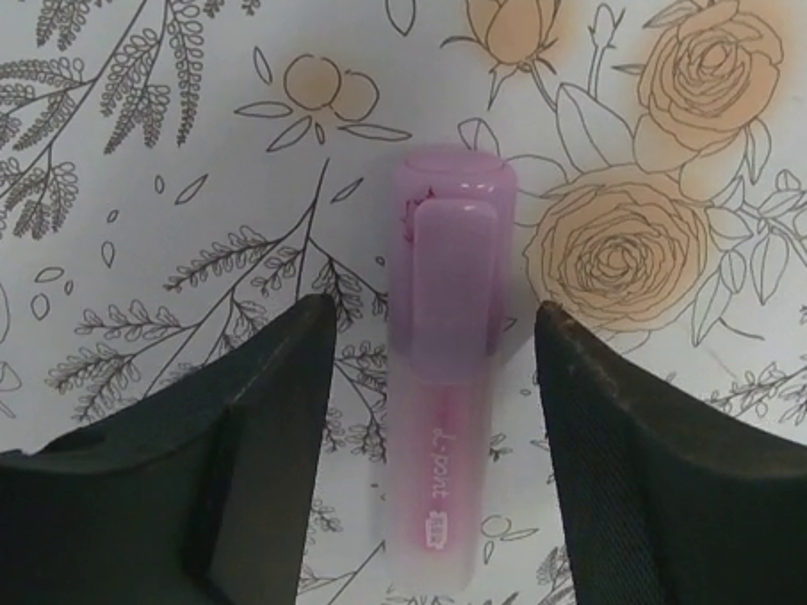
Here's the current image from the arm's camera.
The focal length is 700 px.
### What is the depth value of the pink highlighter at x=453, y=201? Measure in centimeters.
Depth: 12.2 cm.

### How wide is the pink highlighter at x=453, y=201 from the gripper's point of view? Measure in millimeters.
Probably around 21 mm.

